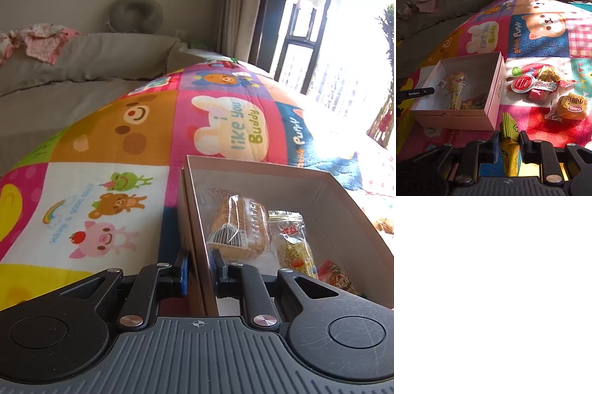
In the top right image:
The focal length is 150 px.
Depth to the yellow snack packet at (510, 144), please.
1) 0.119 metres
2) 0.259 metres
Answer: 1
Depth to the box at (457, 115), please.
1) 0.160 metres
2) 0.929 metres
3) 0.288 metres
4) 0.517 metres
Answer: 3
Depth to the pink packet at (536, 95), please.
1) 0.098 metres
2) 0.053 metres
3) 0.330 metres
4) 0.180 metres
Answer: 3
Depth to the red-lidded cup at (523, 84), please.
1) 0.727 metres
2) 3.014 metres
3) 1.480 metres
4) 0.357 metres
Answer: 4
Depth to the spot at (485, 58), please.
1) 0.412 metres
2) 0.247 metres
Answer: 1
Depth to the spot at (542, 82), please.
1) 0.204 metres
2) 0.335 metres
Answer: 2
